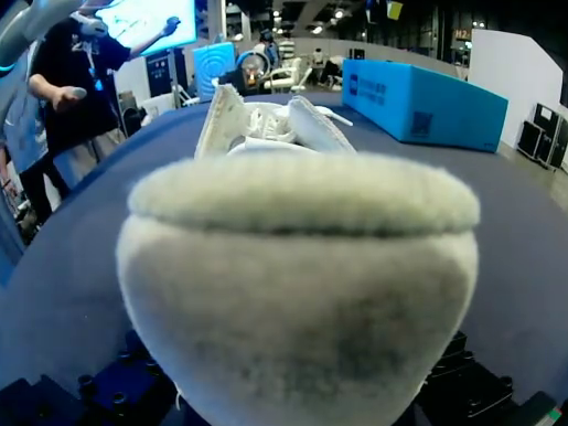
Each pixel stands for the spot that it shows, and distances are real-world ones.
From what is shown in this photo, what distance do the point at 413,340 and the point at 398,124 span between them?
405mm

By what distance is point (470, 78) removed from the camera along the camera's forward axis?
151.86 inches

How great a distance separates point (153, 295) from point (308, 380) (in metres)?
0.04

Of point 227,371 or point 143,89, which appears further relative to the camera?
point 143,89

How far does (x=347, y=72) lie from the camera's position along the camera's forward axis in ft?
1.76

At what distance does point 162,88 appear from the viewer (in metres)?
3.83

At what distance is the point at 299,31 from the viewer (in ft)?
16.24

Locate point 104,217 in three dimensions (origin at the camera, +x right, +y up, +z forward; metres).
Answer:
(-0.228, -0.001, 0.230)

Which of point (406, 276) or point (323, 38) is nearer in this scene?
point (406, 276)

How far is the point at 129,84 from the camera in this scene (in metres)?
3.31

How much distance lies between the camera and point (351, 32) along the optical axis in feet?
15.94

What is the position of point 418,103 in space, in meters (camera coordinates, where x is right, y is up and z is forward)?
(0.221, 0.190, 0.311)

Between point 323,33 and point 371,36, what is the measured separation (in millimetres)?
1328

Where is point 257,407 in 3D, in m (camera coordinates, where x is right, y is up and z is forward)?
(-0.007, -0.048, 0.042)

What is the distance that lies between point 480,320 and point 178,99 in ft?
14.76

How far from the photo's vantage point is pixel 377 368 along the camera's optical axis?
38 mm

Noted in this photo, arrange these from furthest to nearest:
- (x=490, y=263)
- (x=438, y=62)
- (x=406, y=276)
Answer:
(x=438, y=62) > (x=490, y=263) > (x=406, y=276)

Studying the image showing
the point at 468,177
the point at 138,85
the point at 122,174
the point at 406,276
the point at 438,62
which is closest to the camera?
the point at 406,276

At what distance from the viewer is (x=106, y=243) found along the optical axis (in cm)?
19.2

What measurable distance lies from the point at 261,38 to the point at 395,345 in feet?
12.19

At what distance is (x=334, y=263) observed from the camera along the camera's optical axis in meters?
0.04

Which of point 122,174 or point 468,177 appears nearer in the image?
point 468,177

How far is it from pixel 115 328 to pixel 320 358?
0.16 meters
